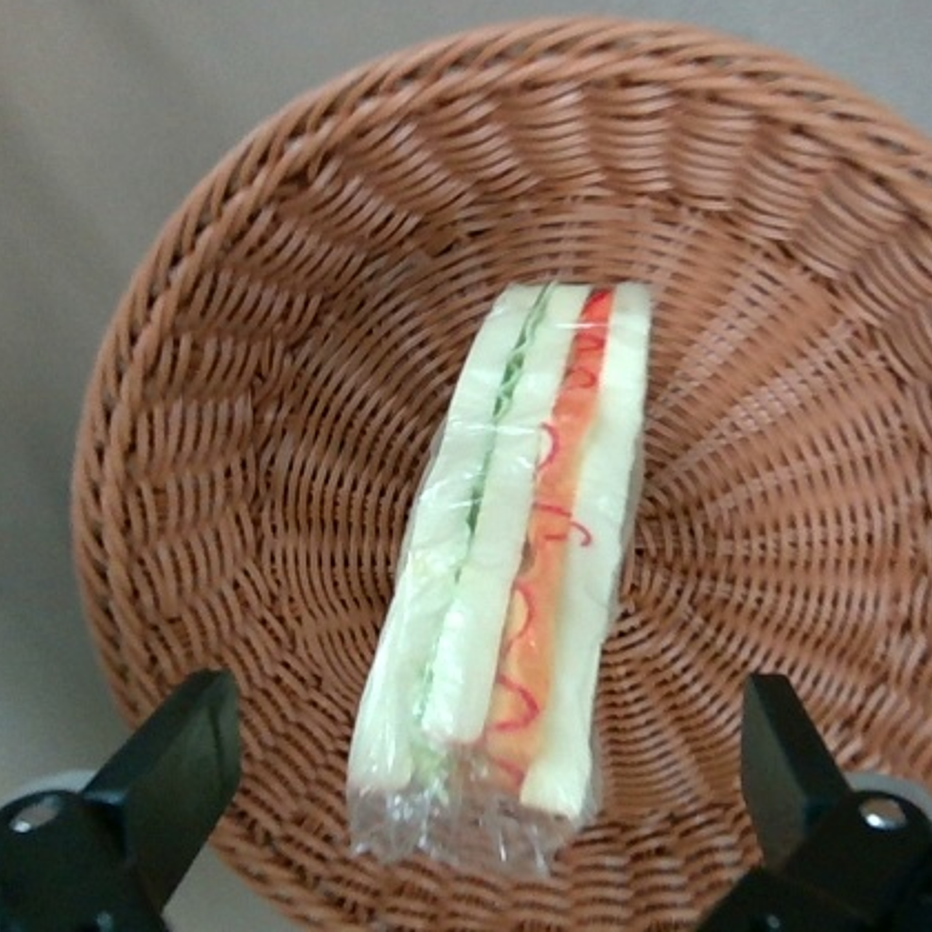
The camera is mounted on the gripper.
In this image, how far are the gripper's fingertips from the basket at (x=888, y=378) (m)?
About 0.165 m
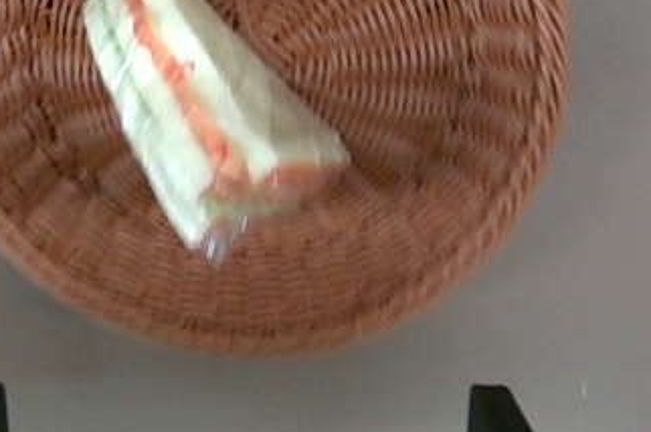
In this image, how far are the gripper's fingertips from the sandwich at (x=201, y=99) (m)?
About 0.161 m
